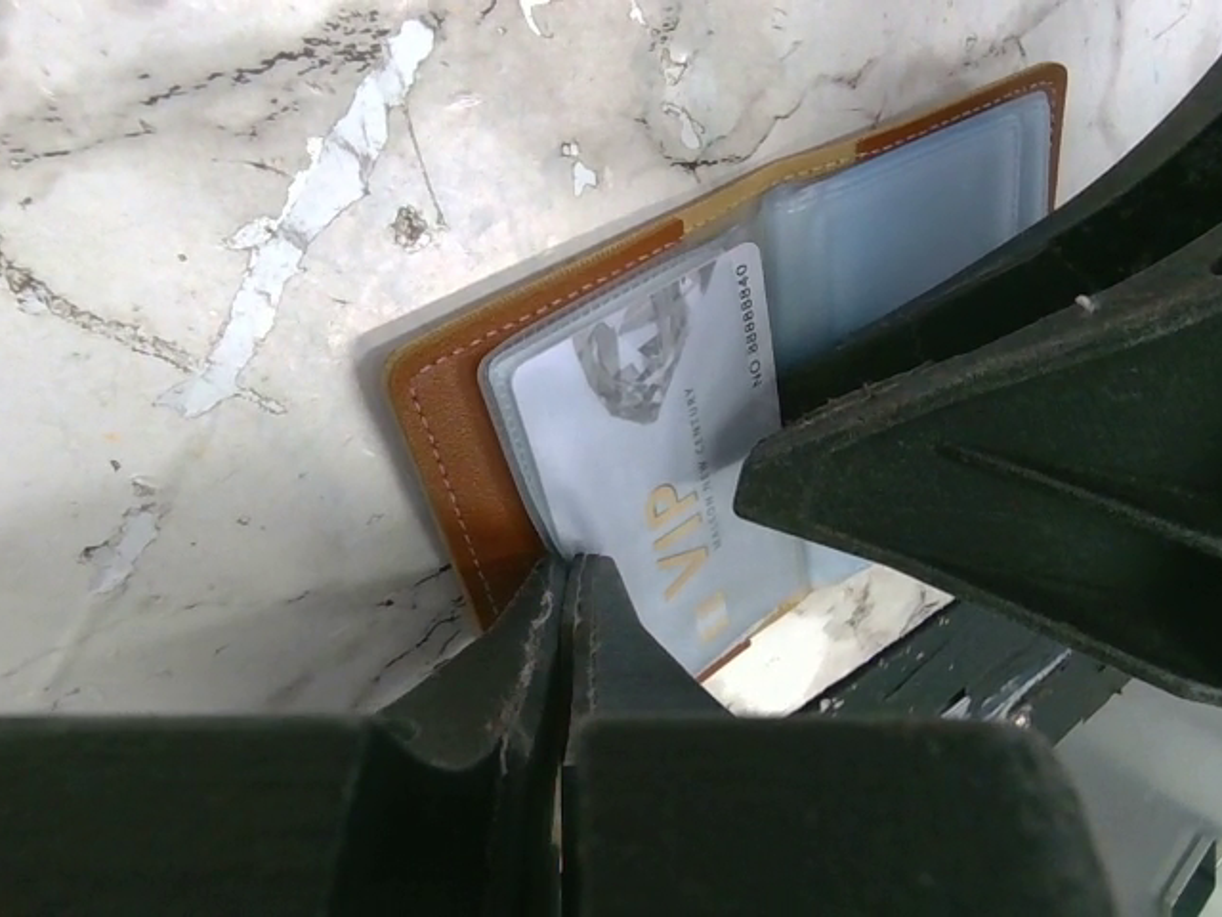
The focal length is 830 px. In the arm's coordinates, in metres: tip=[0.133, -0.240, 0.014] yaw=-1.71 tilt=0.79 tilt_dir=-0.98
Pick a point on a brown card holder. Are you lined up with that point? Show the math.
Brown card holder: pixel (432, 367)
Where the gripper would land if it went straight down: (553, 557)
Gap right in the picture ≈ -0.023 m
Gap up in the picture ≈ 0.041 m
Picture right, in the arm's axes = (cos(yaw), sin(yaw)) = (cos(-1.71), sin(-1.71)) = (-0.139, -0.990)
Picture up, in the arm's axes = (-sin(yaw), cos(yaw)) = (0.990, -0.139)
Move = gap right × picture right + gap up × picture up = -0.023 × (-0.139, -0.990) + 0.041 × (0.990, -0.139) = (0.044, 0.017) m
New position = tip + move = (0.133, -0.240) + (0.044, 0.017) = (0.177, -0.223) m
Length of the move = √(0.044² + 0.017²) = 0.047 m
Lined up (within 0.02 m)? 0.047 ≥ 0.02, so no
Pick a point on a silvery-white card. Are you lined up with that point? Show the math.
Silvery-white card: pixel (646, 396)
Where the gripper would land if it went straight down: (553, 557)
Gap right in the picture ≈ 0.014 m
Gap up in the picture ≈ 0.031 m
Picture right, in the arm's axes = (cos(yaw), sin(yaw)) = (cos(-1.71), sin(-1.71)) = (-0.139, -0.990)
Picture up, in the arm's axes = (-sin(yaw), cos(yaw)) = (0.990, -0.139)
Move = gap right × picture right + gap up × picture up = 0.014 × (-0.139, -0.990) + 0.031 × (0.990, -0.139) = (0.029, -0.018) m
New position = tip + move = (0.133, -0.240) + (0.029, -0.018) = (0.162, -0.258) m
Length of the move = √(0.029² + (-0.018)²) = 0.034 m
Lined up (within 0.02 m)? 0.034 ≥ 0.02, so no
